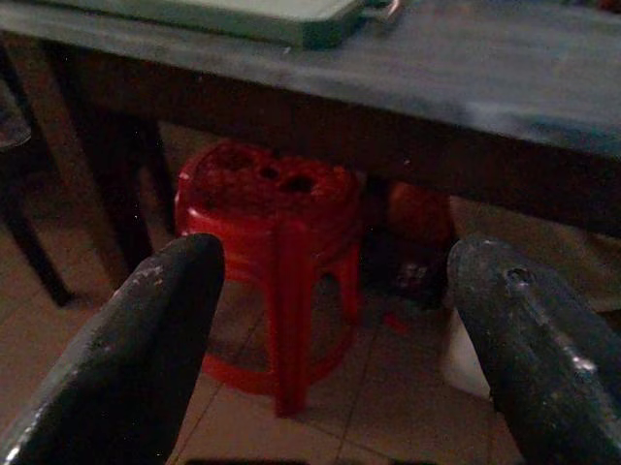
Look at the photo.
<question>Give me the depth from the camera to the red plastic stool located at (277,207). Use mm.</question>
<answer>549mm.</answer>
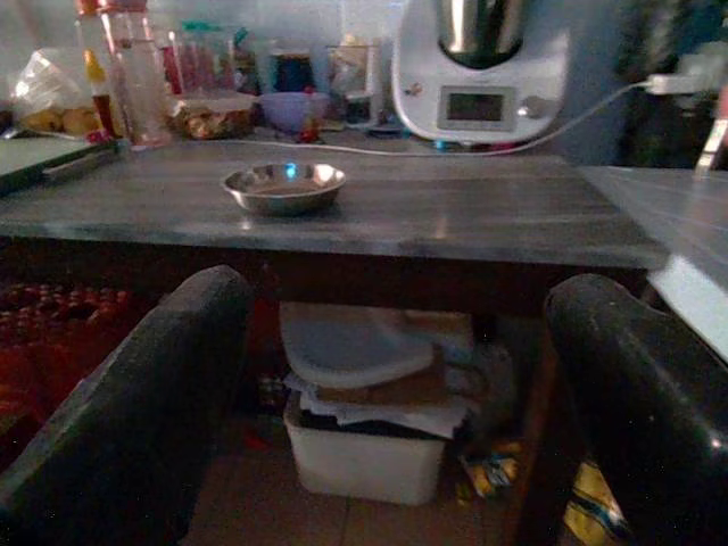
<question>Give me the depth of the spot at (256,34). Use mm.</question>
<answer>930mm.</answer>
